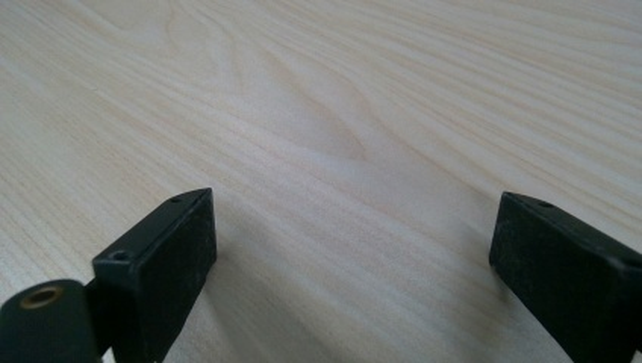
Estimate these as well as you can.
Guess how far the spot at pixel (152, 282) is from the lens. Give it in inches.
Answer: 2.4
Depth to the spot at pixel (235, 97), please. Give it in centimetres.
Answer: 13.2
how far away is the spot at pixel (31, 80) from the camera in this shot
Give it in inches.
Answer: 5.4
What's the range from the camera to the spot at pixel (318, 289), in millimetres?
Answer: 97
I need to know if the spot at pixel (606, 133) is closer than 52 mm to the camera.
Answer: nope
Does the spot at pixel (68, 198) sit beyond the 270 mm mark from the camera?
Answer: nope
